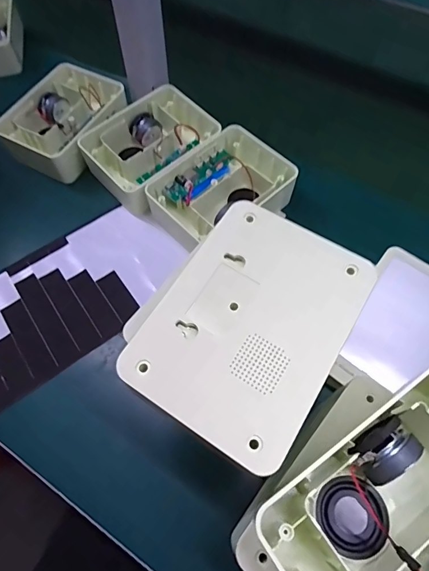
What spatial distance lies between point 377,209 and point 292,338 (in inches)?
20.38

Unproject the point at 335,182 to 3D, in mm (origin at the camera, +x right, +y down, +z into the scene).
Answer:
(193, -165, 642)

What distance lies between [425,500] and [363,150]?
1.732 feet

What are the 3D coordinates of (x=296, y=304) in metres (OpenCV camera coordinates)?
(0.049, 0.011, 0.240)

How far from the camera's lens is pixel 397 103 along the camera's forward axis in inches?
24.10

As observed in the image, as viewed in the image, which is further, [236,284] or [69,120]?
[69,120]

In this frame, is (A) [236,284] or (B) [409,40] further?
(B) [409,40]

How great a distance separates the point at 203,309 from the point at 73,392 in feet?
0.725

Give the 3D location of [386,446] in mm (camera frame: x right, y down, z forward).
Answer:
(93, 87, 224)

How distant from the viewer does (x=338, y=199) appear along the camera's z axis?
654 mm

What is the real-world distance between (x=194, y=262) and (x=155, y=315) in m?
0.041

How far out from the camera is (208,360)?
0.739 ft

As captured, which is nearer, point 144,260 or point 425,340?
point 425,340

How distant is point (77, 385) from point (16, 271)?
14.9 centimetres

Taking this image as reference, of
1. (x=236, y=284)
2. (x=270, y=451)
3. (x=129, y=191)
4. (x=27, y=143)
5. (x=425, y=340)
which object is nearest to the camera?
(x=270, y=451)

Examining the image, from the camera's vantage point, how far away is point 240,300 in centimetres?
23.9

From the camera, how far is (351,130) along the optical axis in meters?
0.616

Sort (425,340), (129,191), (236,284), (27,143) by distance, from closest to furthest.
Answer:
1. (236,284)
2. (425,340)
3. (129,191)
4. (27,143)

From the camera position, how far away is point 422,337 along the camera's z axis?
36.1 cm

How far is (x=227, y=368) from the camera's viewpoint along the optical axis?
0.729ft

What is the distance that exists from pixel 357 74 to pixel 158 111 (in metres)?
0.308

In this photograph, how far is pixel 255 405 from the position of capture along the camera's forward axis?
21.6 centimetres

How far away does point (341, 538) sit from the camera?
0.230 m
